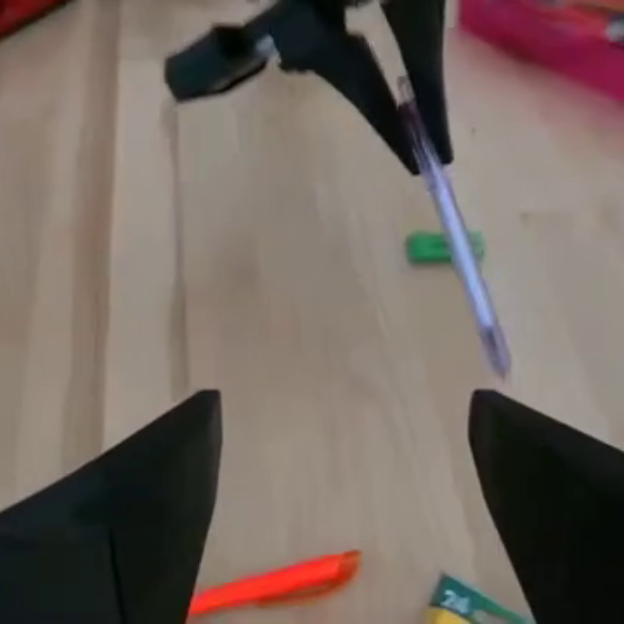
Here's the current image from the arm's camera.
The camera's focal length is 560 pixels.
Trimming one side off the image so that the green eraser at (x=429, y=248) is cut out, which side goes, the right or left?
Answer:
right
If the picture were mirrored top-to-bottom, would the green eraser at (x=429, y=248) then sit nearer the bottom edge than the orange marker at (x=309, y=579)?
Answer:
yes
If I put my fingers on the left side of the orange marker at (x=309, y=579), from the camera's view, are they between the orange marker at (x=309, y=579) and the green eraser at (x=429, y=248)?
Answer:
no
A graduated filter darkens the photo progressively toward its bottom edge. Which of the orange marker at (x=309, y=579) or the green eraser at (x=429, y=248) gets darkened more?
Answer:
the orange marker
